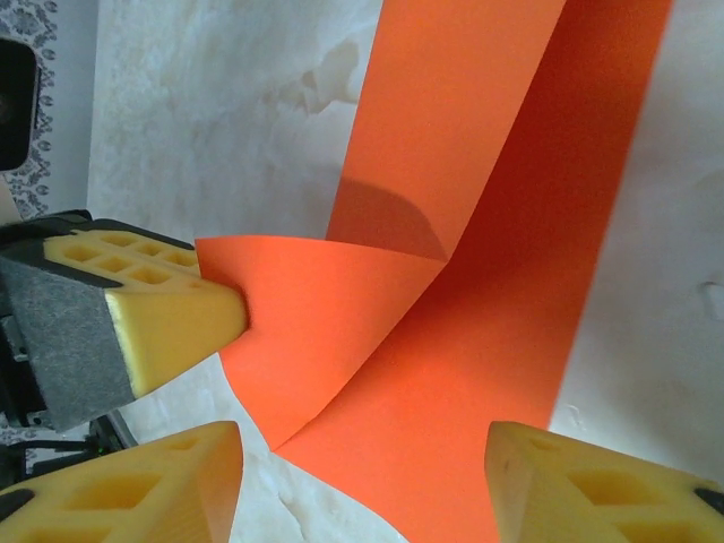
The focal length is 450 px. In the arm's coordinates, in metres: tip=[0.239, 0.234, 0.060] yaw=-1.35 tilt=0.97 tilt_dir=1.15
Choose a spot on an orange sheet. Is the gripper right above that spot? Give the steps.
Orange sheet: pixel (473, 356)
Going straight down, the gripper lands at: (497, 408)
Offset right in the image ≈ -0.007 m
Offset up in the image ≈ 0.014 m
Image right, in the arm's axes = (cos(yaw), sin(yaw)) = (cos(-1.35), sin(-1.35)) = (0.219, -0.976)
Image up, in the arm's axes = (-sin(yaw), cos(yaw)) = (0.976, 0.219)
Move = offset right × image right + offset up × image up = -0.007 × (0.219, -0.976) + 0.014 × (0.976, 0.219) = (0.012, 0.010) m
New position = tip + move = (0.239, 0.234) + (0.012, 0.010) = (0.251, 0.244) m
Distance to move = √(0.012² + 0.010²) = 0.016 m
Lined up (within 0.02 m)? 0.016 < 0.02, so yes
